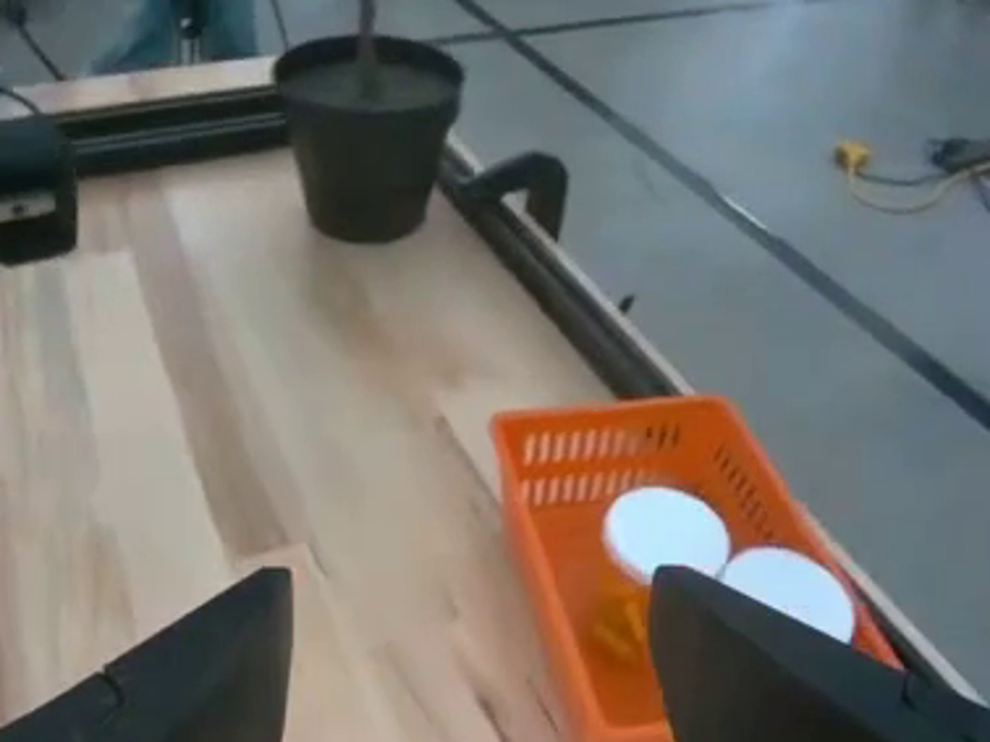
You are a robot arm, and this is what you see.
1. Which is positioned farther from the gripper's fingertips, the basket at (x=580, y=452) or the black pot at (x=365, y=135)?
black pot
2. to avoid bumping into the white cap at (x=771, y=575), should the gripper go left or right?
left
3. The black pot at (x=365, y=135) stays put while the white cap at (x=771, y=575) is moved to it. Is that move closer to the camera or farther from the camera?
farther
